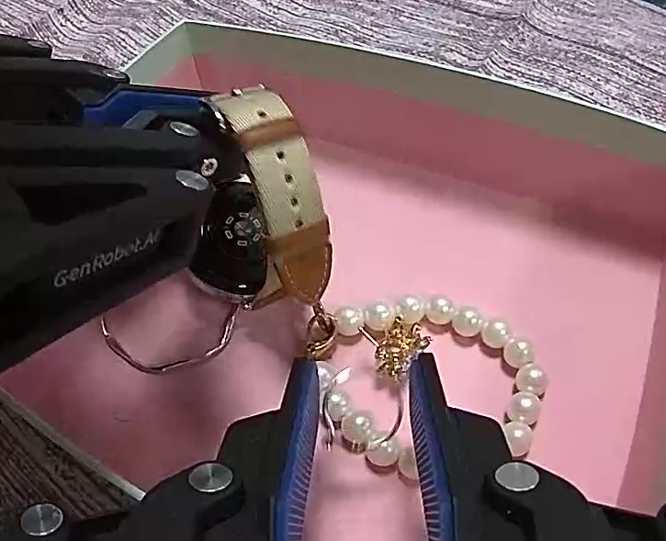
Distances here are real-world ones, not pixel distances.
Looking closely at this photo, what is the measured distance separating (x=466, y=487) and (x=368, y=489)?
0.07 m

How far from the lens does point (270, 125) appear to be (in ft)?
0.43

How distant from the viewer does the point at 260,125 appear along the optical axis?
5.19 inches

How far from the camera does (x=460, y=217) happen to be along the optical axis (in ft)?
0.64

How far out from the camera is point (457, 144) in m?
0.19

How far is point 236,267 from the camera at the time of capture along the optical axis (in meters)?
0.14

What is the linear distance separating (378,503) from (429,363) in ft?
0.16

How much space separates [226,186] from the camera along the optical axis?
13.6 cm

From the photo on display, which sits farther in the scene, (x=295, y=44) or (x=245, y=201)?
(x=295, y=44)

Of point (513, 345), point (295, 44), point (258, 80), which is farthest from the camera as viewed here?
point (258, 80)

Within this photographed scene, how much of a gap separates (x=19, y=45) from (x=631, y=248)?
202 millimetres

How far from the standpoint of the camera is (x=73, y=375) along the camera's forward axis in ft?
0.56

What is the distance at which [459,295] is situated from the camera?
0.18m

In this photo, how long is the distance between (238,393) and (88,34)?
0.23 meters

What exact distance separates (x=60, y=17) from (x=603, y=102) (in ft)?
0.98

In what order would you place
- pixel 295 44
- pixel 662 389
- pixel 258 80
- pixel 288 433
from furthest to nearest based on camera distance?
1. pixel 258 80
2. pixel 295 44
3. pixel 662 389
4. pixel 288 433

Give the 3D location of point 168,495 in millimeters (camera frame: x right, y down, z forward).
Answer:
(-24, 32, 74)

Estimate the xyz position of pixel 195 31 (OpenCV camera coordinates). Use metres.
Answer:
(-0.055, -0.093, 0.203)

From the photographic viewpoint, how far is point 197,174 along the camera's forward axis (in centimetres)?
10.7

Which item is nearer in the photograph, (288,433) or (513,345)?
(288,433)

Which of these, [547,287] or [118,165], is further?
[547,287]

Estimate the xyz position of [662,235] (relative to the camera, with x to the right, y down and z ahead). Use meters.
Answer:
(0.113, -0.010, 0.170)

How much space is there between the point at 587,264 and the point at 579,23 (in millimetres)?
169
